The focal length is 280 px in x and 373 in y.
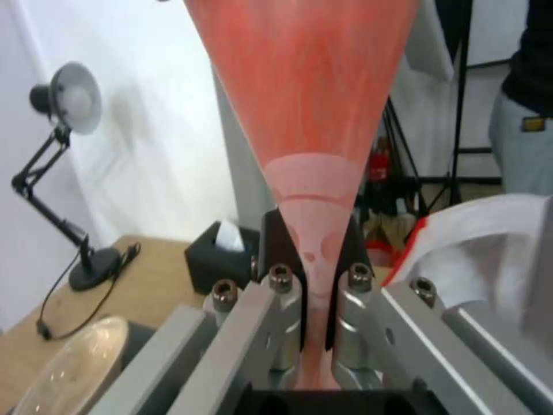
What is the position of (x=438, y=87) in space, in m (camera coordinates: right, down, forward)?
(1.349, -0.751, 2.346)

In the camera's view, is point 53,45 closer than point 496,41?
Yes

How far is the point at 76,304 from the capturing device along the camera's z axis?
29.98 inches

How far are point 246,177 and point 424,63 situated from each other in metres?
1.258

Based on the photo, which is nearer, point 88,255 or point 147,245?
point 88,255

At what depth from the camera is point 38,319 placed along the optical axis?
74.0 cm

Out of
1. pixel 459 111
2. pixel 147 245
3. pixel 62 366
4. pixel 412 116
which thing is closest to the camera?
pixel 62 366

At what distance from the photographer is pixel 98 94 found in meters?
0.711

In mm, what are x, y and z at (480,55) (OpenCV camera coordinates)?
(1484, -829, 2033)

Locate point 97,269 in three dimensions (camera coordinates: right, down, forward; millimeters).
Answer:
(-542, 142, 830)

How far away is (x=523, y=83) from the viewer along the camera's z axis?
80.0 cm

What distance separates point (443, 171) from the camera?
8.371ft

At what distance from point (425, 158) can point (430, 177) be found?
14.8 cm

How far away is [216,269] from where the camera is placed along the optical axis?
2.057ft

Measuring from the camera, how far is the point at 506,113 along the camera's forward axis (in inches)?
33.57

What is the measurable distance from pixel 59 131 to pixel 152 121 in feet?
0.723

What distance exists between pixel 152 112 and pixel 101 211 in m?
0.458

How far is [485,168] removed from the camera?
235.1cm

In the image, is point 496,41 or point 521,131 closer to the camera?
point 521,131

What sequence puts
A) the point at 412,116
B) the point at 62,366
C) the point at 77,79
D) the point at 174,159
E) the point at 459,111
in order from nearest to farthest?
1. the point at 62,366
2. the point at 77,79
3. the point at 174,159
4. the point at 459,111
5. the point at 412,116

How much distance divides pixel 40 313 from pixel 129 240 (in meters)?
0.297

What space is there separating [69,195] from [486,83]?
2713mm

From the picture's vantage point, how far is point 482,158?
2333mm
